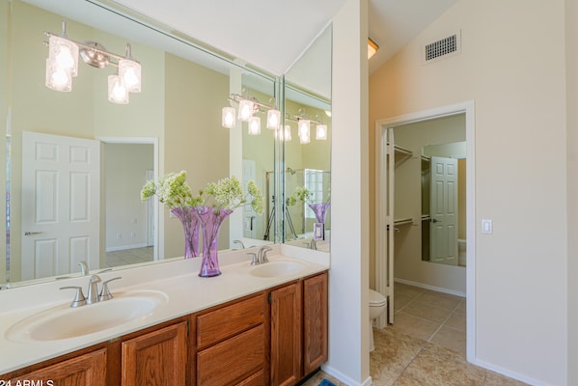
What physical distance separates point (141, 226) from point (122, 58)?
105 cm

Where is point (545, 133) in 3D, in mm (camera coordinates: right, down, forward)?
(1815, -418, 1806)

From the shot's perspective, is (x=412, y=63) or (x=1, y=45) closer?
(x=1, y=45)

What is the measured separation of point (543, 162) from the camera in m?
1.81

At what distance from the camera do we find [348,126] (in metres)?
1.89

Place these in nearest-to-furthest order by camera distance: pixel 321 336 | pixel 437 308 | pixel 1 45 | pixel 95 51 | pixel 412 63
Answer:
pixel 1 45 → pixel 95 51 → pixel 321 336 → pixel 412 63 → pixel 437 308

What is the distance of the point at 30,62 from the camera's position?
1362mm

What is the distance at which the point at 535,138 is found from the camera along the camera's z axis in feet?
6.06

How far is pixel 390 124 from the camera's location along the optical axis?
8.66 ft

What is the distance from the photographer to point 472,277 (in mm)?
2099

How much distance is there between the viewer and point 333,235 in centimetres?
198

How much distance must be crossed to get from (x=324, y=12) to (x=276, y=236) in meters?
1.90

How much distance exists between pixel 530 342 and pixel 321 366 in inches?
60.7

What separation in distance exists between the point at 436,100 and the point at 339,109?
1.02 m

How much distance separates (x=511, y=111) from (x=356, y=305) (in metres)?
1.86

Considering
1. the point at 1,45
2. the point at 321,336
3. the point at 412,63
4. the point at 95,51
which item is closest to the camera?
the point at 1,45

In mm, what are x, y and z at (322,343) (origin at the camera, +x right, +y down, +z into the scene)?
(257, 1130, 1927)

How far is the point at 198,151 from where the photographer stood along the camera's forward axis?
203 centimetres

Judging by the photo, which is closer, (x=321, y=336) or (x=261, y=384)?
(x=261, y=384)

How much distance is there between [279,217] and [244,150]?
72 cm

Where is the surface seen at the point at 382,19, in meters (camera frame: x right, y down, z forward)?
(0.78, -1.44, 2.17)

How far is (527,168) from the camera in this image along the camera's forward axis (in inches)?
73.9

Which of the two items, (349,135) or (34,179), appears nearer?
(34,179)
